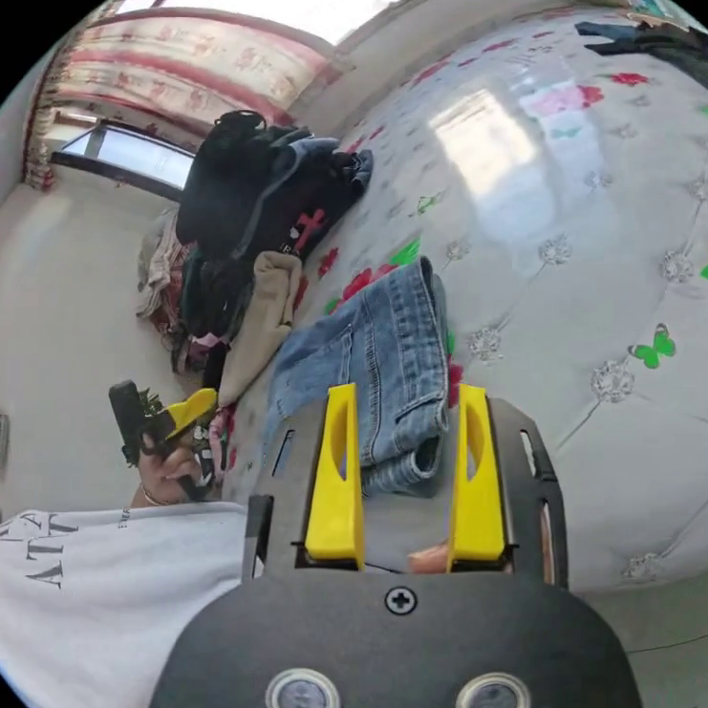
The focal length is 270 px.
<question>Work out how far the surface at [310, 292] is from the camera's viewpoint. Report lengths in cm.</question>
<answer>73.8 cm</answer>
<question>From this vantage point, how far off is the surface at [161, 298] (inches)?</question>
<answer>59.9 in</answer>
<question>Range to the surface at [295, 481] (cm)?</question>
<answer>7.3 cm</answer>
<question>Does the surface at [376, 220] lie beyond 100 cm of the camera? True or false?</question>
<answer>false</answer>
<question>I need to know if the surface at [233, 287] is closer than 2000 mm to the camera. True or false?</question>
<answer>true</answer>
